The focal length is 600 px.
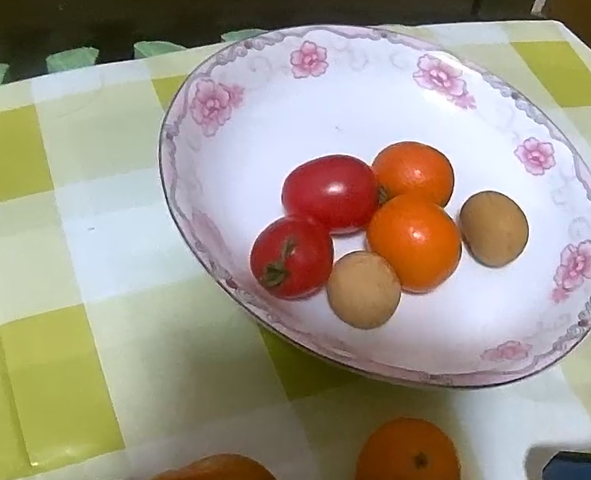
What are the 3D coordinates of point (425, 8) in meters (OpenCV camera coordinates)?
(0.082, -0.145, 0.344)

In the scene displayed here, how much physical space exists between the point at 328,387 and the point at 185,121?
11.2cm

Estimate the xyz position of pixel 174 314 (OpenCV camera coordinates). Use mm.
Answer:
(-42, 26, 204)

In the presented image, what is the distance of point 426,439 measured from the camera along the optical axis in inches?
6.64

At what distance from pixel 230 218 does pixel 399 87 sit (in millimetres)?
119

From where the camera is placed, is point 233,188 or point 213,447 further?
point 233,188

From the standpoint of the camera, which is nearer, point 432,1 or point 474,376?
point 474,376

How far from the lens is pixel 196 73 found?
0.768 feet

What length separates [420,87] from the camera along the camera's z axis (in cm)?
28.2

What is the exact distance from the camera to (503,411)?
0.671 ft

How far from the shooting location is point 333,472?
0.590ft

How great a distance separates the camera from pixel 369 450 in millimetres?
170

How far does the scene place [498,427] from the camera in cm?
20.0

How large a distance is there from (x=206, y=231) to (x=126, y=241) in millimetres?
40

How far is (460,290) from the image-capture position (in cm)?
22.6

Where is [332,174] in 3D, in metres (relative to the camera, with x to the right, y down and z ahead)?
(0.013, -0.024, 0.213)

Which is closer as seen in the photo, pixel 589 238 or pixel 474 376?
pixel 474 376

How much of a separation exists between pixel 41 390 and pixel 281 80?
0.551 feet

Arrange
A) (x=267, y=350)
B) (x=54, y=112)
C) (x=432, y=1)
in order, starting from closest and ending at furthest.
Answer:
(x=267, y=350), (x=54, y=112), (x=432, y=1)

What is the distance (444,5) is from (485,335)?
229mm

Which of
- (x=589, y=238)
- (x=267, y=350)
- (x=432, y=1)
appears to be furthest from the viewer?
(x=432, y=1)

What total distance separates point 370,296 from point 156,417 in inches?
3.11

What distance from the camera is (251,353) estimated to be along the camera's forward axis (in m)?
0.201
